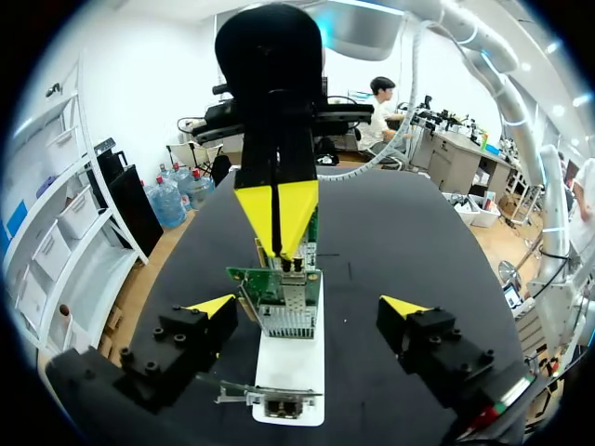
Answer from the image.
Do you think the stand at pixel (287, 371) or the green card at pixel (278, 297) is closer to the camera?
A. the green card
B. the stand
A.
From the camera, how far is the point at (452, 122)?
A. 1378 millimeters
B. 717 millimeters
A.
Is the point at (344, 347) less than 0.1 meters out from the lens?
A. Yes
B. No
B.
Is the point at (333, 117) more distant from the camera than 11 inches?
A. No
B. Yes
A.
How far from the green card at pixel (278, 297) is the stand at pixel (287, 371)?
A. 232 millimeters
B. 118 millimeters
B.
